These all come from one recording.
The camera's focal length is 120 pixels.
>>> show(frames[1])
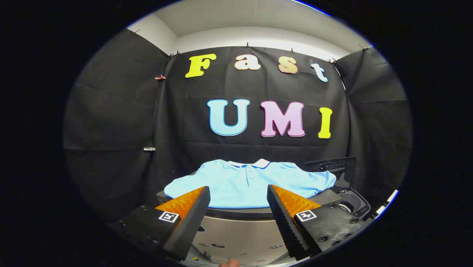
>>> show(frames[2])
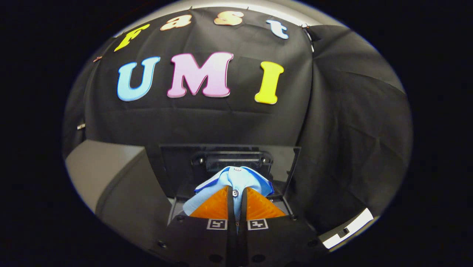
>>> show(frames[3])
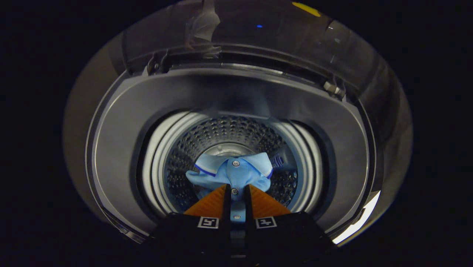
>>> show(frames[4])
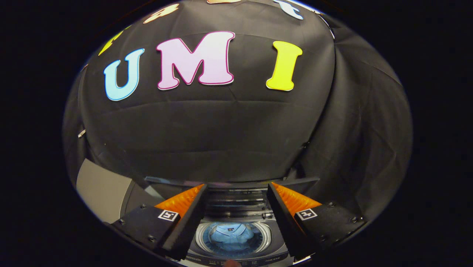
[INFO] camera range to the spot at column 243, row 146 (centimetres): 74
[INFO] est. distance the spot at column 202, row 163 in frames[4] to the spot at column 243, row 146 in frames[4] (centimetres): 32
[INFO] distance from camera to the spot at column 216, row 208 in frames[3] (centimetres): 9
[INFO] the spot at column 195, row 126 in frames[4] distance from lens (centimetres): 60
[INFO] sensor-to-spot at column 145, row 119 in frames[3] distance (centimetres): 13
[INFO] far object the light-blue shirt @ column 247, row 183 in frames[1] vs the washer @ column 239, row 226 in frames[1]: light-blue shirt
